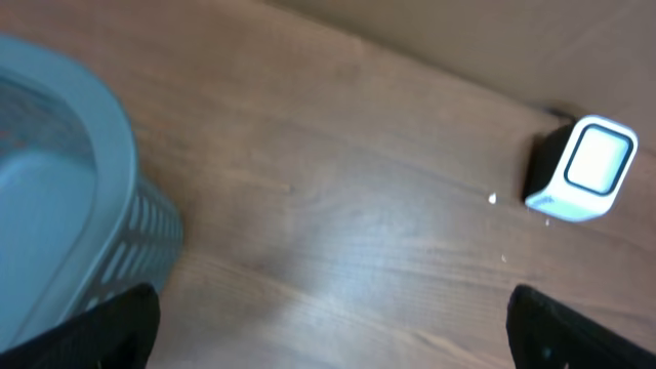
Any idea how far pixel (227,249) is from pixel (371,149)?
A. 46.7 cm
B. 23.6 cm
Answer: B
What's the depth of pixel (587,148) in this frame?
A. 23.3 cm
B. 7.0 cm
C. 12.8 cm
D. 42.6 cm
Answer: D
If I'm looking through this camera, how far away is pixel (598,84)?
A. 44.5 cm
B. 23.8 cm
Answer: A
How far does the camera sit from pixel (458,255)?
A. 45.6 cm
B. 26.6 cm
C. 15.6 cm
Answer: A
